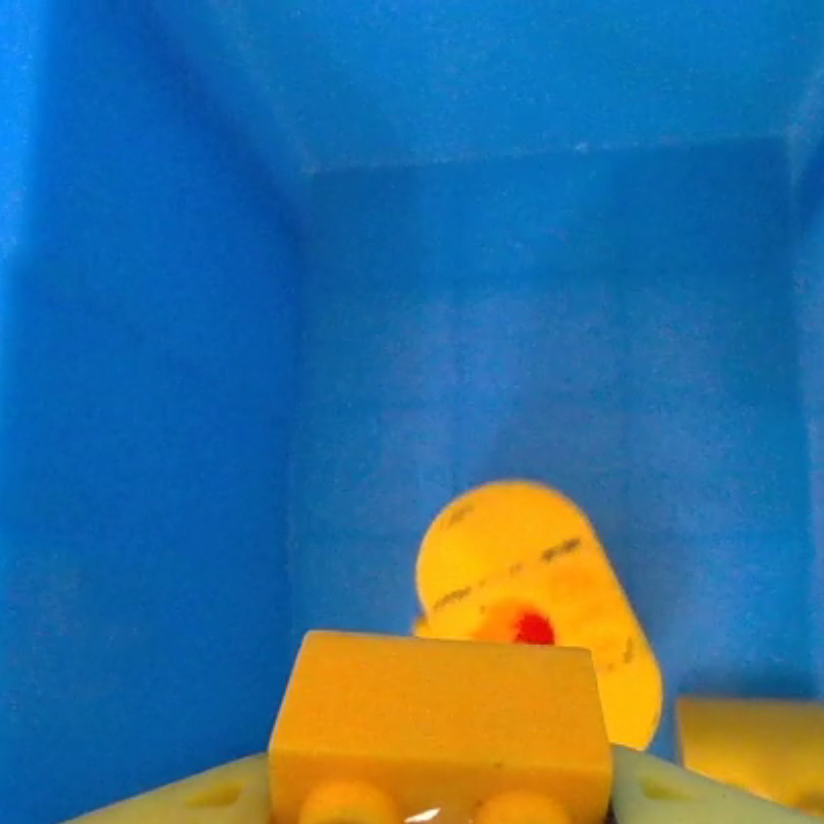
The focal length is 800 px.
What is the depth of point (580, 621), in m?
0.159
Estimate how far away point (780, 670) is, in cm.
18.2
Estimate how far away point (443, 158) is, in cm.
21.3
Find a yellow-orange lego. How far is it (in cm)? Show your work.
Pixel: (443, 769)
Edges: (272, 805), (606, 805)
Apparent size = 606 − 272 = 334 px
Actual size ≈ 3.1 cm
Depth = focal length × actual size ÷ apparent size = 800 × 3.1 ÷ 334 = 7.4 cm
